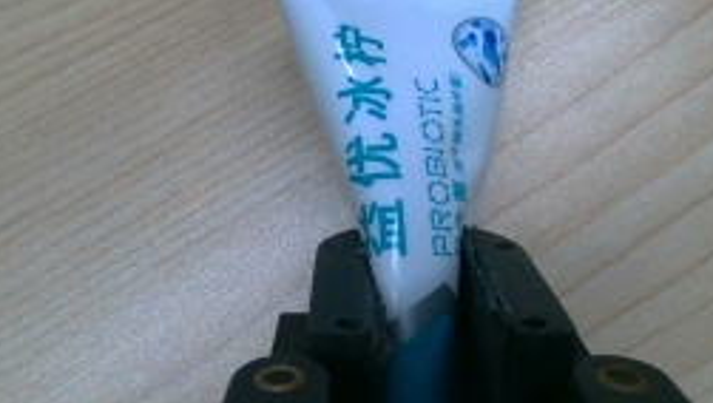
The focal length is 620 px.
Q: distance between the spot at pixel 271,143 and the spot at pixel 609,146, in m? 0.067 meters
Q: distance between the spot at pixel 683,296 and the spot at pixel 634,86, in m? 0.042 meters
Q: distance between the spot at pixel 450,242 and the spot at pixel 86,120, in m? 0.082 meters
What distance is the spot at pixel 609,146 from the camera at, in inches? 4.8 inches
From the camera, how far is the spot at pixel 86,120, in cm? 12.7 centimeters
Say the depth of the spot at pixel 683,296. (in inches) 4.6 inches
